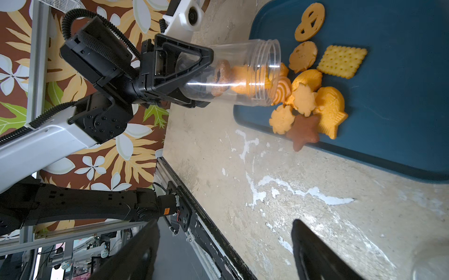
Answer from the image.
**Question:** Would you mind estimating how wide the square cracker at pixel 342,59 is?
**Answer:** The real-world width of the square cracker at pixel 342,59 is close to 1.7 inches.

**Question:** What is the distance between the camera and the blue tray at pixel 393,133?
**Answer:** From where the picture was taken, the blue tray at pixel 393,133 is about 6.4 inches away.

